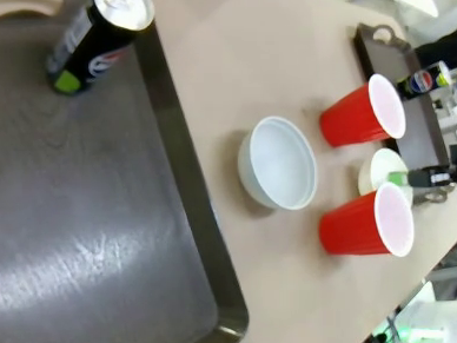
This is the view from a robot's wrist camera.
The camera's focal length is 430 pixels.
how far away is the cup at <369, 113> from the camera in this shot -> approx. 567mm
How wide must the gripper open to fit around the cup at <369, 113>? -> approx. 78mm
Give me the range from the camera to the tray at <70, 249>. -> approx. 362mm
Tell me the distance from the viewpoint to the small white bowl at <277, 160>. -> approx. 556mm
